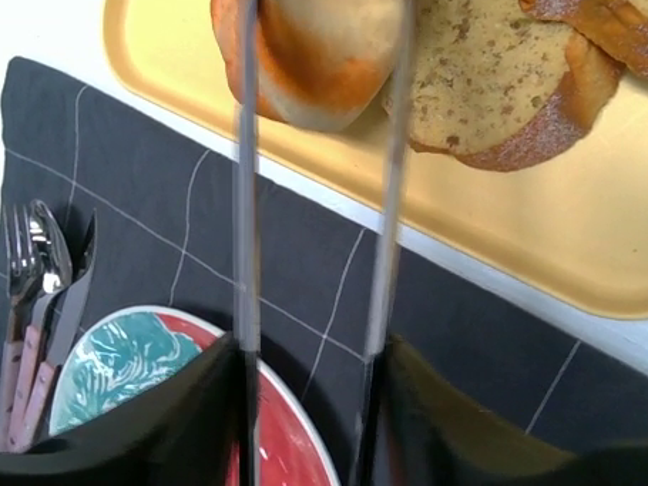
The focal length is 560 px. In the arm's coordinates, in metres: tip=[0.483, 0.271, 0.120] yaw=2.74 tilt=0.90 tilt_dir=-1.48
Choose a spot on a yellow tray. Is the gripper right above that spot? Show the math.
Yellow tray: at (628, 225)
Spot straight below the gripper: (439, 298)
Error right in the image ≈ 0.068 m
Error up in the image ≈ 0.031 m
Image right, in the arm's axes = (cos(yaw), sin(yaw)) = (cos(2.74), sin(2.74)) = (-0.920, 0.391)
Image up, in the arm's axes = (-sin(yaw), cos(yaw)) = (-0.391, -0.920)
Move = error right * image right + error up * image up = 0.068 * (-0.920, 0.391) + 0.031 * (-0.391, -0.920) = (-0.075, -0.002) m
New position = tip + move = (0.483, 0.271) + (-0.075, -0.002) = (0.408, 0.269) m
Length of the move = sqrt((-0.075)^2 + (-0.002)^2) = 0.075 m
Lined up (within 0.02 m)? 0.075 >= 0.02, so no
